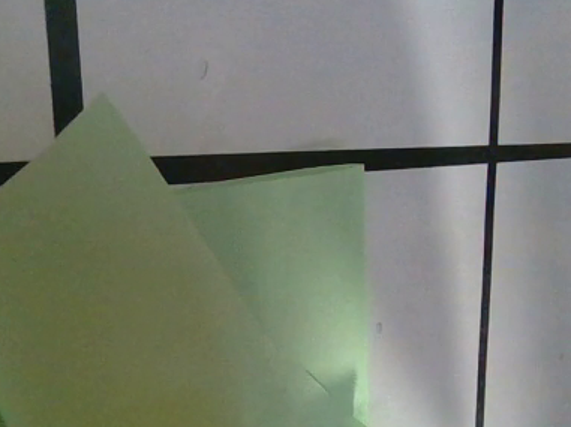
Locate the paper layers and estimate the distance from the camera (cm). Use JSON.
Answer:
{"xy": [104, 331], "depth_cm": 7.5}

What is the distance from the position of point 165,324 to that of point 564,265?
0.130 meters

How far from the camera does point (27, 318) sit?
68 millimetres

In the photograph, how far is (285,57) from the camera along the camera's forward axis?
9.5 cm

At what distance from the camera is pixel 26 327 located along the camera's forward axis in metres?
0.068

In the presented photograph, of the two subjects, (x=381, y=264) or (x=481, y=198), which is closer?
(x=381, y=264)

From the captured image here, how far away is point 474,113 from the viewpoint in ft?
0.436

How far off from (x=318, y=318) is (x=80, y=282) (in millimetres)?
45

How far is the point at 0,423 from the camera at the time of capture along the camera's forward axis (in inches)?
2.66

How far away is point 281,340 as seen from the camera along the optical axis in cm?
9.8

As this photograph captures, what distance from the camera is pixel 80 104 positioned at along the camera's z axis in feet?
0.238

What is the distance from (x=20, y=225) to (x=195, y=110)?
3.0cm

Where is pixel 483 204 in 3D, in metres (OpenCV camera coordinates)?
(0.045, -0.002, 0.139)

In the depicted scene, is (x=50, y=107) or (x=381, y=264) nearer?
(x=50, y=107)

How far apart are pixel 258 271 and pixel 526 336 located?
0.098m

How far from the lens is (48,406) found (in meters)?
0.071

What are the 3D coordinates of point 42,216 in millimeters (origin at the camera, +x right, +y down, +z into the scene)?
(-29, 0, 69)

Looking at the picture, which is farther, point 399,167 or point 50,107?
point 399,167
